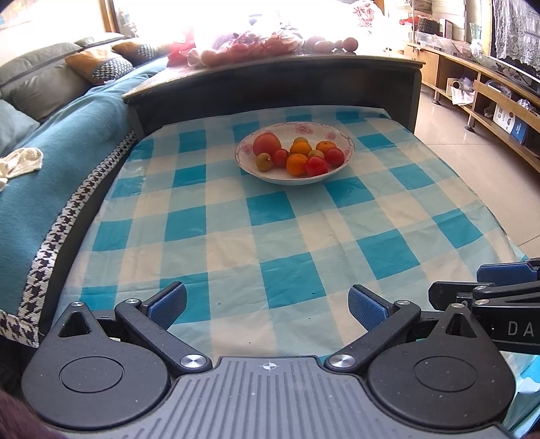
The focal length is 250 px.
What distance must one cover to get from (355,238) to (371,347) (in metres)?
0.222

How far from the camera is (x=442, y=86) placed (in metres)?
1.188

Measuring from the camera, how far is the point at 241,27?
38.4cm

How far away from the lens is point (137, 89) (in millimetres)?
408

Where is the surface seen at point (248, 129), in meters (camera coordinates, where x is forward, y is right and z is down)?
(0.485, -0.042, -0.201)

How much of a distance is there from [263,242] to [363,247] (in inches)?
4.41

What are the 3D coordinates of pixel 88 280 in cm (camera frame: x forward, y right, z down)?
(25.1, -22.5, 6.4)

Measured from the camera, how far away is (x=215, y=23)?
0.368 m

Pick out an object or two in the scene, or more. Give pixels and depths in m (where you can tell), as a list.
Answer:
- teal-covered sofa (50, 152)
- checked tablecloth (277, 236): 0.290 m
- white flowered bowl (347, 144): 0.365 m
- dark raised counter (277, 84): 0.437 m

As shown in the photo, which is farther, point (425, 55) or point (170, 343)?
point (425, 55)

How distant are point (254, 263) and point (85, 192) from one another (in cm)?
28.5

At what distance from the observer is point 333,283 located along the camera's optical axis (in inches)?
9.39

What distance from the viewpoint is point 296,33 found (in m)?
0.500

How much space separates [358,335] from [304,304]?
0.058 meters

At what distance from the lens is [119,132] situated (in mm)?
446

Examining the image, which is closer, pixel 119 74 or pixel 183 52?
pixel 183 52

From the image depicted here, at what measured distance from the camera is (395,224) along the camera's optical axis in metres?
0.279

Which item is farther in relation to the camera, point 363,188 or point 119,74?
point 119,74
